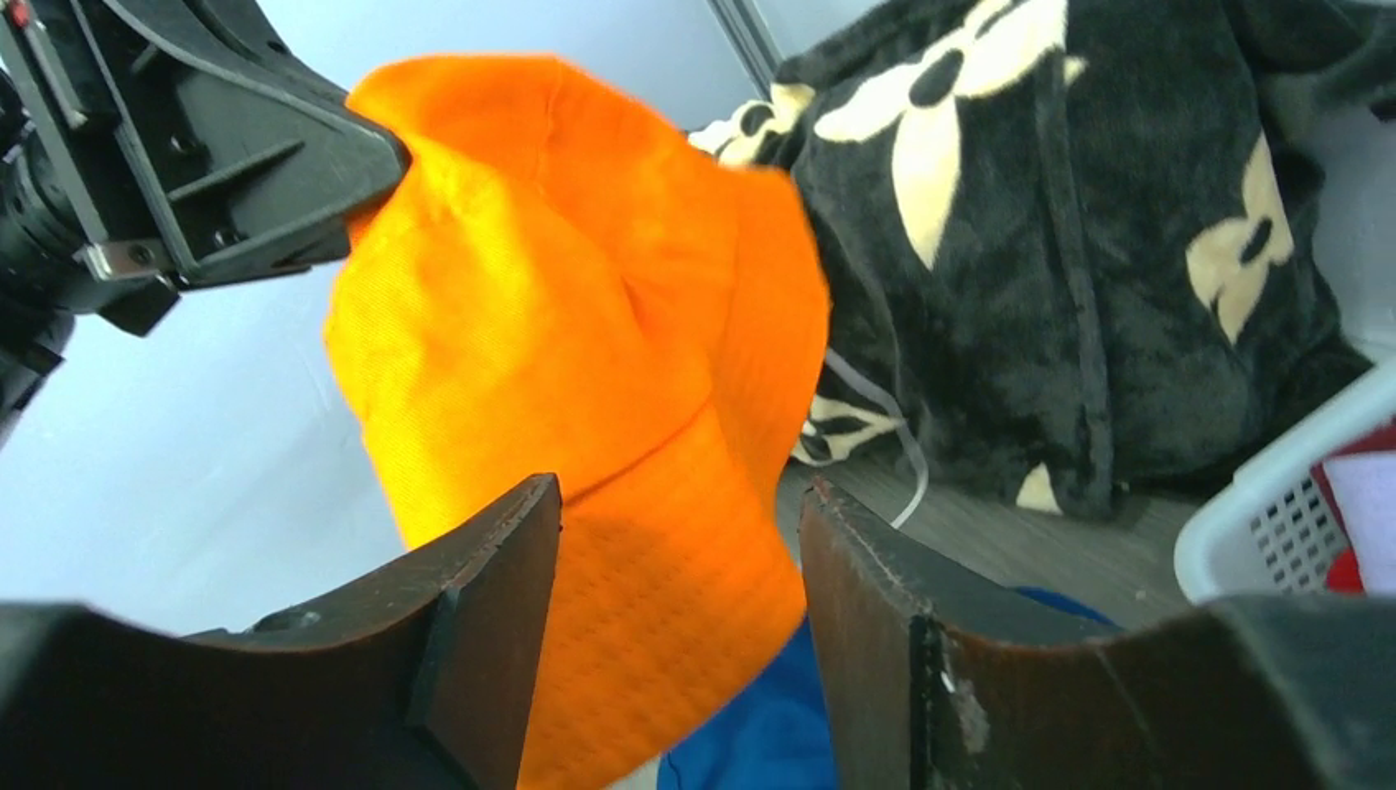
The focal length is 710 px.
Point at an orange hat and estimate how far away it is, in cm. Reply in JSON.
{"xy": [578, 311], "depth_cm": 18.8}
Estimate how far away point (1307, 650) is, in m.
0.033
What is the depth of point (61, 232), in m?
0.239
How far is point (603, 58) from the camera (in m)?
0.711
